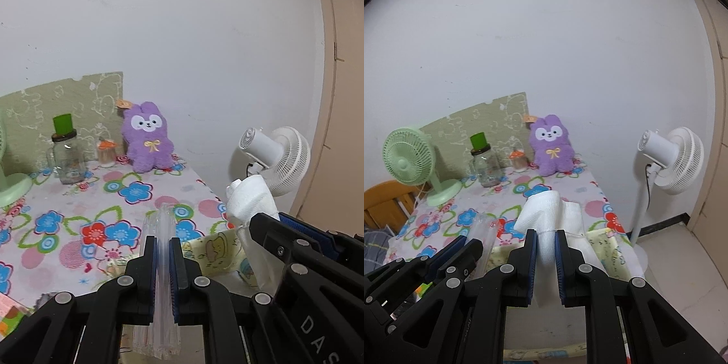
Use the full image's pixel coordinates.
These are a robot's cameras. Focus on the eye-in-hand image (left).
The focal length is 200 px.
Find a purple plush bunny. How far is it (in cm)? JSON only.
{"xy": [147, 140], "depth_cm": 53.7}
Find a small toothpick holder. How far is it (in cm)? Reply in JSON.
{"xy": [106, 154], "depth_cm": 56.7}
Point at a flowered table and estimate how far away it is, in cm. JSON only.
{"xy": [80, 209], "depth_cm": 42.2}
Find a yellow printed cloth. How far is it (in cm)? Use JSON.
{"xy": [218, 252], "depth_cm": 23.5}
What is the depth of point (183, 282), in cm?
7.6
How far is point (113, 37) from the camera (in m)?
0.454
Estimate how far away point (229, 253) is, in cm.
24.5
